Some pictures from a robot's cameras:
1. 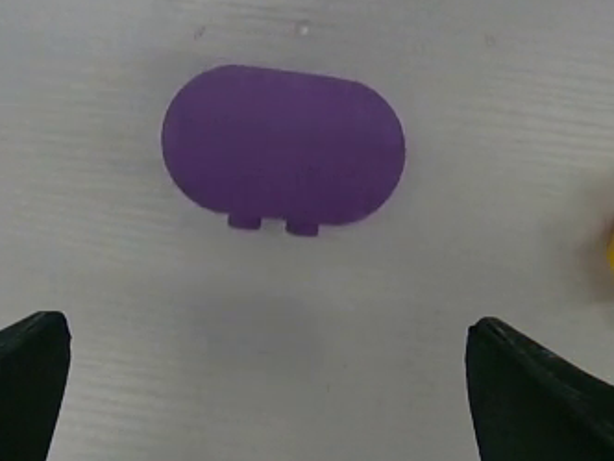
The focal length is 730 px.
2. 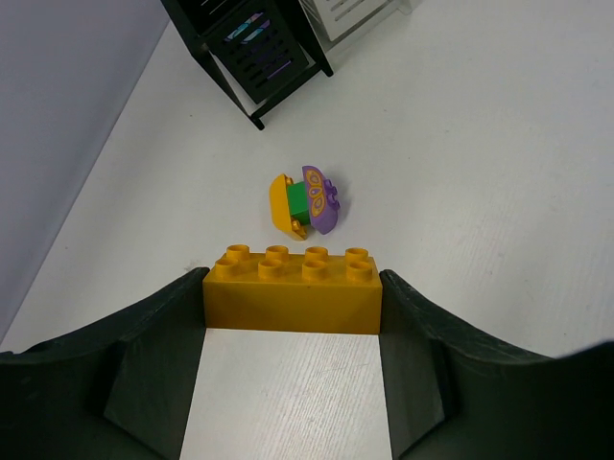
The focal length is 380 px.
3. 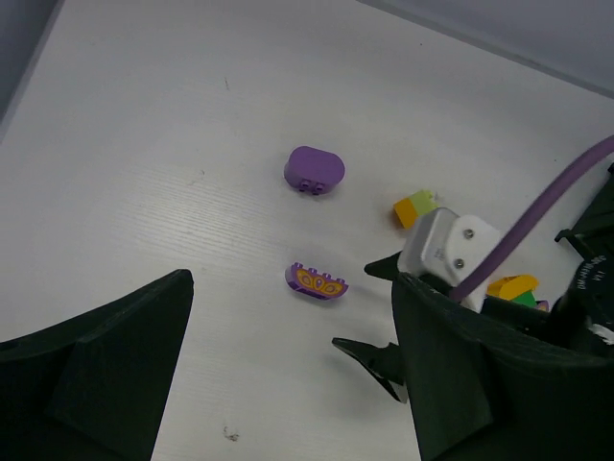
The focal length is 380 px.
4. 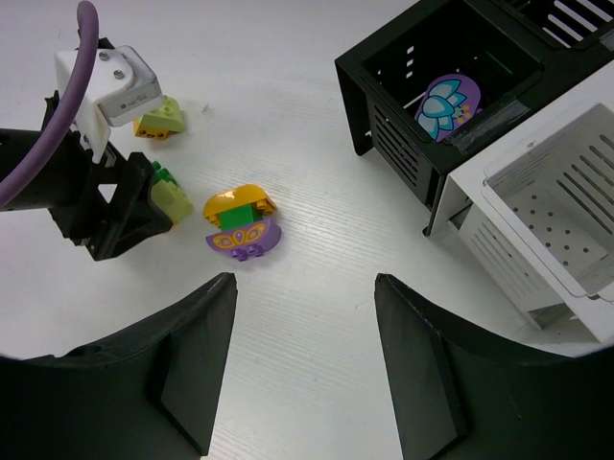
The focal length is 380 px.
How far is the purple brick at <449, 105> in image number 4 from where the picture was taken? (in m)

0.271 meters, roughly.

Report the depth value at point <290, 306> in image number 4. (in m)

The depth is 0.336 meters.

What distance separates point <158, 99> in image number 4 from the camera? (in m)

It's about 0.258 meters away.

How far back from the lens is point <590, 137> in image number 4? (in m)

Somewhere near 0.216 meters.

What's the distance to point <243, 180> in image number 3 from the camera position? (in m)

Its depth is about 0.415 meters.

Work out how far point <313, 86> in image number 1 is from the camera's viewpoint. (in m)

0.180 meters or so.

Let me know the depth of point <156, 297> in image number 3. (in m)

Around 0.115 meters.

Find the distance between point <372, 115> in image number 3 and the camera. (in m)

0.477 meters or so.

